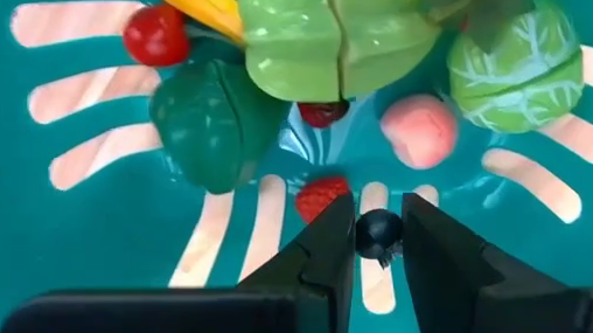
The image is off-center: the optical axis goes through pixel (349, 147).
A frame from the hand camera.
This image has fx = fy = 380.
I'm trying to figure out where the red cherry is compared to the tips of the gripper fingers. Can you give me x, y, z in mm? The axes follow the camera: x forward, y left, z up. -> (40, 87, 63)
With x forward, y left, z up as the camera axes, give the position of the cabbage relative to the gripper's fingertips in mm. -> (22, -48, 50)
